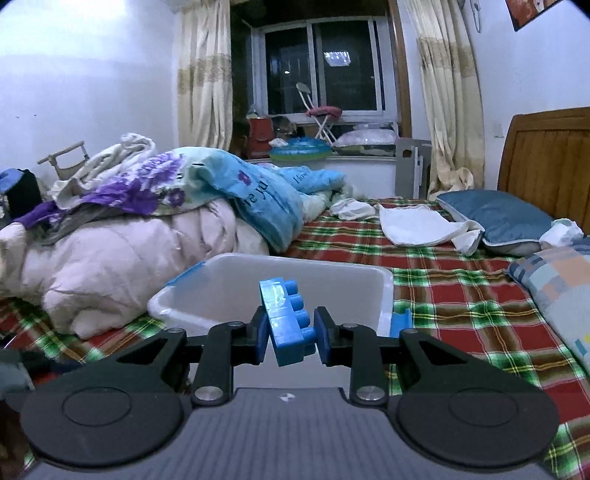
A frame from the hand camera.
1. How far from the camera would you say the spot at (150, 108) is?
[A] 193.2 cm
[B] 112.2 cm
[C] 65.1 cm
A
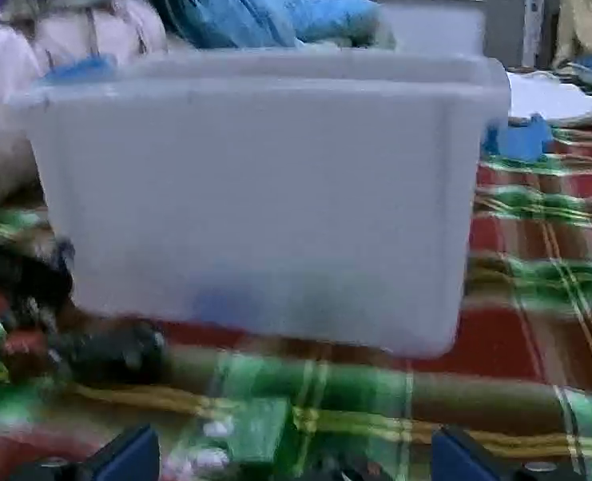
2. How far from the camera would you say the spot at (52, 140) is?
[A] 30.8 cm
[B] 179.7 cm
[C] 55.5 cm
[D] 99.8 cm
A
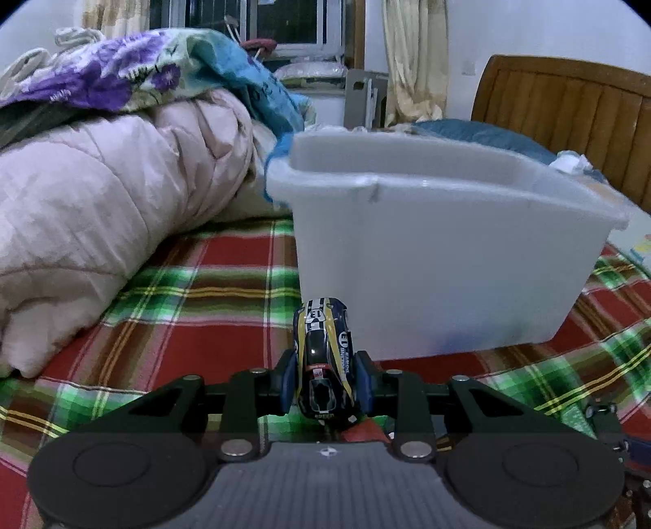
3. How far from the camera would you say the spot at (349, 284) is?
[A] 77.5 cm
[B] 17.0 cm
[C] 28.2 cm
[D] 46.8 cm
B
